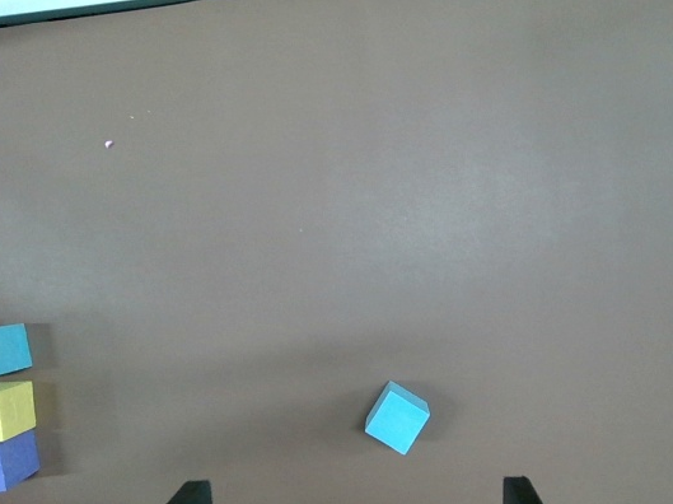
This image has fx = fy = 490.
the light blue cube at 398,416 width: 63 mm
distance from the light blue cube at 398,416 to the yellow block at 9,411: 490 mm
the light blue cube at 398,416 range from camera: 607 mm
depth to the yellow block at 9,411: 613 mm
